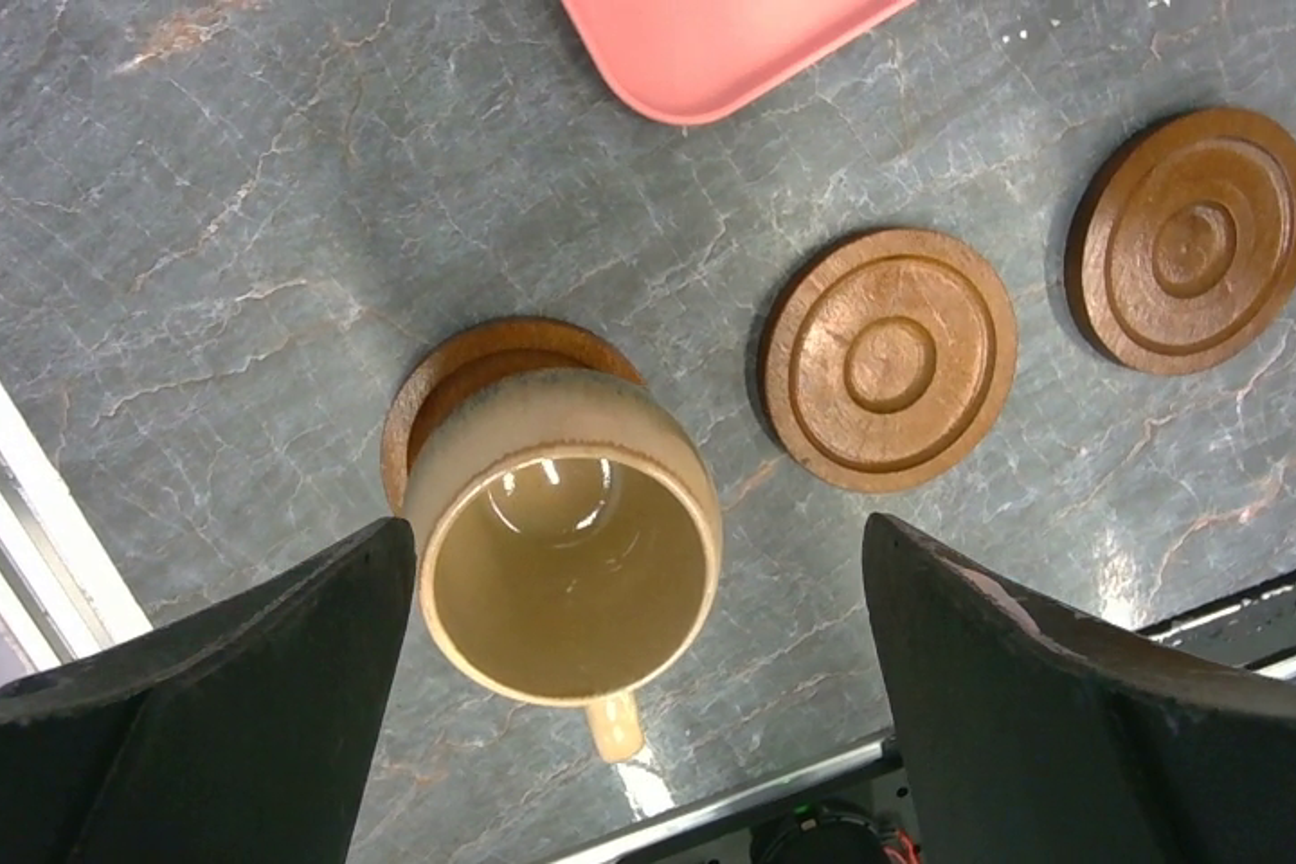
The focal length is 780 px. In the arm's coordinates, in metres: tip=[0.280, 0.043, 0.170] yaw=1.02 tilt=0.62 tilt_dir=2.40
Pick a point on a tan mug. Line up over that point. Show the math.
Tan mug: pixel (555, 495)
Spot straight below the gripper: (602, 438)
Gap right in the picture ≈ -0.012 m
Gap up in the picture ≈ -0.047 m
Picture right, in the arm's axes = (cos(yaw), sin(yaw)) = (cos(1.02), sin(1.02)) = (0.523, 0.852)
Picture up, in the arm's axes = (-sin(yaw), cos(yaw)) = (-0.852, 0.523)
Move = gap right * picture right + gap up * picture up = -0.012 * (0.523, 0.852) + (-0.047) * (-0.852, 0.523) = (0.034, -0.035) m
Goal = tip + move = (0.280, 0.043) + (0.034, -0.035) = (0.314, 0.008) m
Distance to move = sqrt(0.034^2 + (-0.035)^2) = 0.049 m
Lined up already (within 0.02 m)? 0.049 >= 0.02, so no
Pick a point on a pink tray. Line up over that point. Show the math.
Pink tray: pixel (692, 54)
Spot straight below the gripper: (602, 438)
Gap right in the picture ≈ 0.042 m
Gap up in the picture ≈ 0.113 m
Picture right, in the arm's axes = (cos(yaw), sin(yaw)) = (cos(1.02), sin(1.02)) = (0.523, 0.852)
Picture up, in the arm's axes = (-sin(yaw), cos(yaw)) = (-0.852, 0.523)
Move = gap right * picture right + gap up * picture up = 0.042 * (0.523, 0.852) + 0.113 * (-0.852, 0.523) = (-0.074, 0.095) m
Goal = tip + move = (0.280, 0.043) + (-0.074, 0.095) = (0.206, 0.138) m
Distance to move = sqrt((-0.074)^2 + 0.095^2) = 0.120 m
Lined up already (within 0.02 m)? 0.120 >= 0.02, so no
